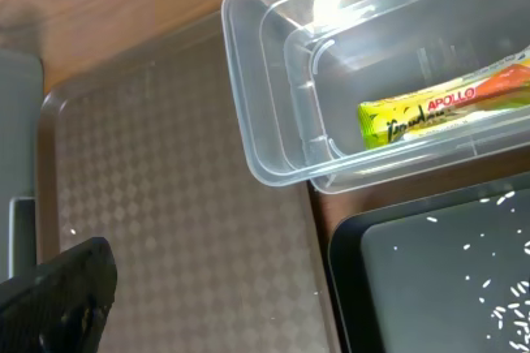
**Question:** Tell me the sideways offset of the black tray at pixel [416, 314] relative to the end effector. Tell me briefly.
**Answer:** Around 2.6 inches to the right.

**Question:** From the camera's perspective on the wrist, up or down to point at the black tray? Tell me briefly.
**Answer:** Should be down.

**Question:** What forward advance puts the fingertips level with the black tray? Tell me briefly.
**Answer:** 5.3 inches more.

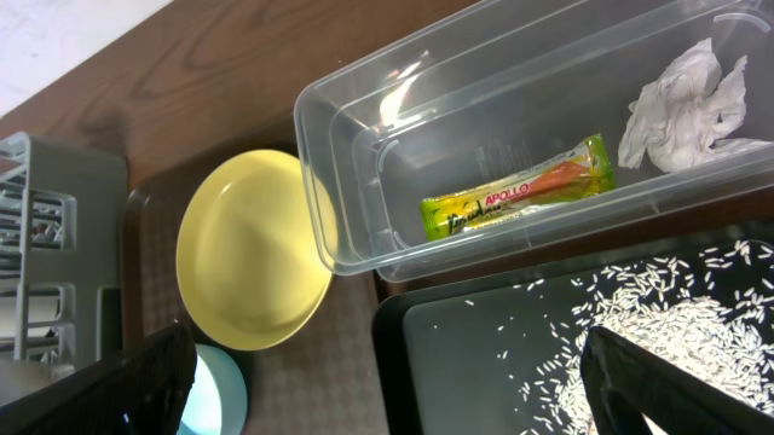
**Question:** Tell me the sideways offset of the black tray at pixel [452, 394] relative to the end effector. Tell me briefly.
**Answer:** Around 2.0 inches to the right.

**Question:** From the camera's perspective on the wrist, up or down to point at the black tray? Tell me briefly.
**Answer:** Should be down.

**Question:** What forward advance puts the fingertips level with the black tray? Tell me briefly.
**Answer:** 5.5 inches more.

